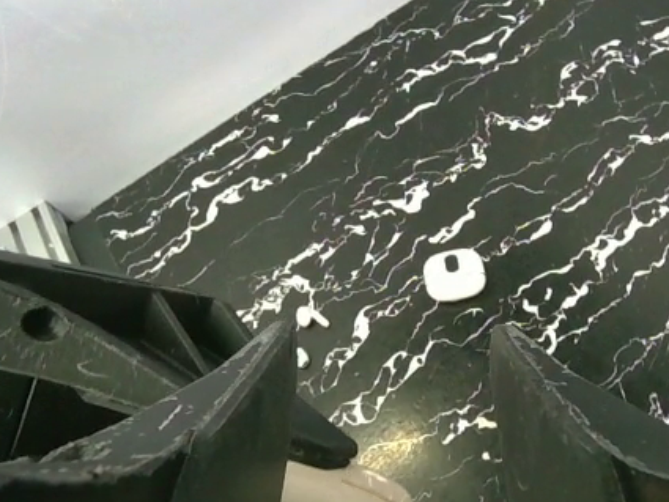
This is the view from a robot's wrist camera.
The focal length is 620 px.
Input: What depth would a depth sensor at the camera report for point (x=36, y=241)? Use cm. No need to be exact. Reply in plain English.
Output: Its depth is about 71 cm.
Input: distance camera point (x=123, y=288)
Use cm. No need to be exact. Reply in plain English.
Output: Somewhere near 19 cm.
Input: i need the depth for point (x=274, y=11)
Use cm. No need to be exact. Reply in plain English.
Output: About 72 cm.
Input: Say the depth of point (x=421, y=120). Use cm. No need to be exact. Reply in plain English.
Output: Depth: 66 cm.
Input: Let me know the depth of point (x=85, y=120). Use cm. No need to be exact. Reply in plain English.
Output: 70 cm.
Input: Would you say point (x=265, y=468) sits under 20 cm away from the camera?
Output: yes
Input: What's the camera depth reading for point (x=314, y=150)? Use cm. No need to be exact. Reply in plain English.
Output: About 68 cm from the camera.
